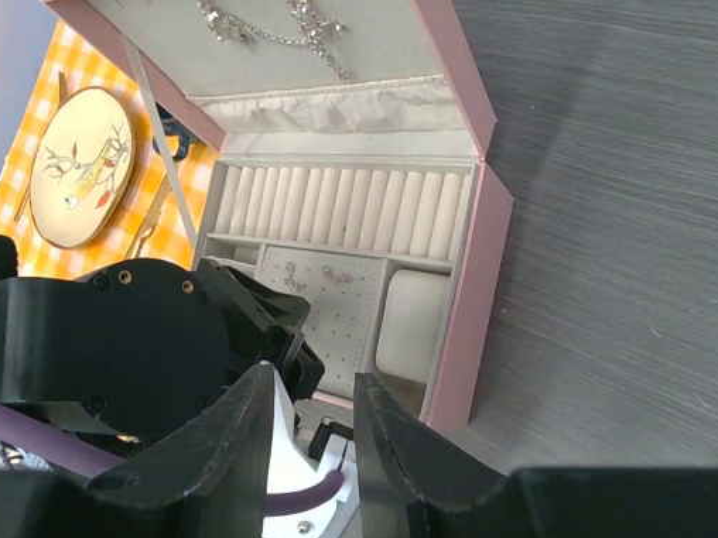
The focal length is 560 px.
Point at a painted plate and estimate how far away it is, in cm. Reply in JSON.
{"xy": [85, 153], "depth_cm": 67.9}
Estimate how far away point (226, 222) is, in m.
0.456
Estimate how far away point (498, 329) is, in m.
0.399
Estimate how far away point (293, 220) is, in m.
0.421
